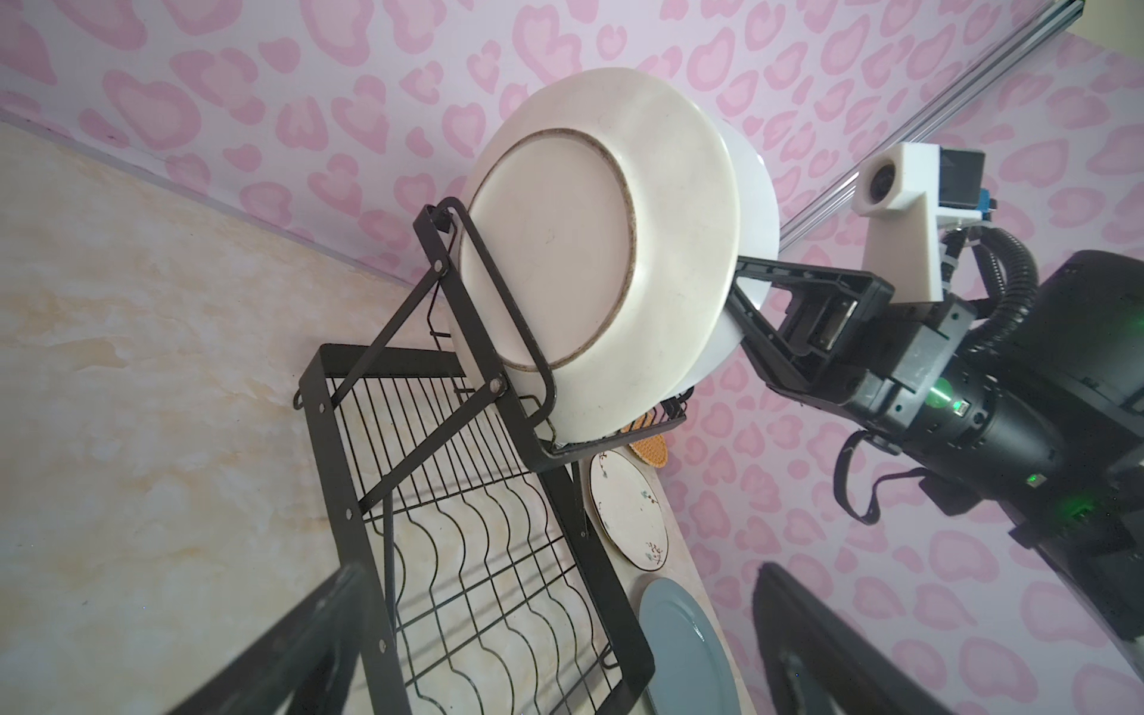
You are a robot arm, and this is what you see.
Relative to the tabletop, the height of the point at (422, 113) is 8.4 inches.
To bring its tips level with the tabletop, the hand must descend 12.6 inches.
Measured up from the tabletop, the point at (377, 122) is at 6.8 inches.
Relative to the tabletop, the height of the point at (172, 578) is 0.0 inches.
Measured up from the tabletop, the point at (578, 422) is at 10.8 inches.
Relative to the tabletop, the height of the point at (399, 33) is 10.5 inches.
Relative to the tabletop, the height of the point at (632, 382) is 12.4 inches.
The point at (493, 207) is 11.7 inches above the tabletop.
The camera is 15.5 inches above the tabletop.
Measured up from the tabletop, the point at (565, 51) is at 14.8 inches.
